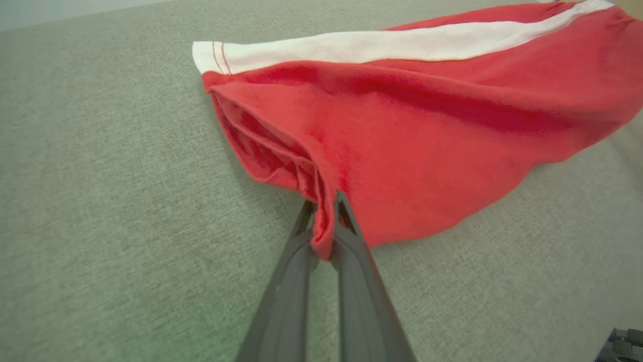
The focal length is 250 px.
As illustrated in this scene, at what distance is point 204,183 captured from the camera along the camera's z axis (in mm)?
110

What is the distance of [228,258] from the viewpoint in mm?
97

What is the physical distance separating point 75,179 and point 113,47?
0.102 meters

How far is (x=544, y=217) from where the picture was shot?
152 millimetres

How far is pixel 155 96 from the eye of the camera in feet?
0.424

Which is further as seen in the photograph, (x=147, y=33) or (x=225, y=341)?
(x=147, y=33)

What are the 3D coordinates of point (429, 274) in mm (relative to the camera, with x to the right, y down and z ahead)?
(55, 42, 120)

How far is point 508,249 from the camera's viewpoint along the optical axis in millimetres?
136

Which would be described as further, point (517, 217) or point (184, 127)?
point (517, 217)

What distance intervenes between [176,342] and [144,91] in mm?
127

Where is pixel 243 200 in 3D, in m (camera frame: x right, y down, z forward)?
(-0.035, 0.005, 0.110)

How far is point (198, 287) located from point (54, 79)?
14.2cm

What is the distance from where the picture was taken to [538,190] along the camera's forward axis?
0.162 m

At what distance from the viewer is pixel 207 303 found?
0.290 feet

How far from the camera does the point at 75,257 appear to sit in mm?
84

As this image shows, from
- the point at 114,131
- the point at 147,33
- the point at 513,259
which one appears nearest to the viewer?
the point at 114,131

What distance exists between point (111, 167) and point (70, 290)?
0.170ft

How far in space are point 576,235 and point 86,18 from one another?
371 millimetres

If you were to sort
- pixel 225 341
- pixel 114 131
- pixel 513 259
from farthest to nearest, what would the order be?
pixel 513 259
pixel 114 131
pixel 225 341

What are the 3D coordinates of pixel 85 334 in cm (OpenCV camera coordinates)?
(-7.8, 4.8, 7.5)

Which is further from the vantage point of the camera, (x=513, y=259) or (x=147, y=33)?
(x=147, y=33)

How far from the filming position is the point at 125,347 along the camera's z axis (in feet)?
0.250

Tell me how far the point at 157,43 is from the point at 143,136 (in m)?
0.084
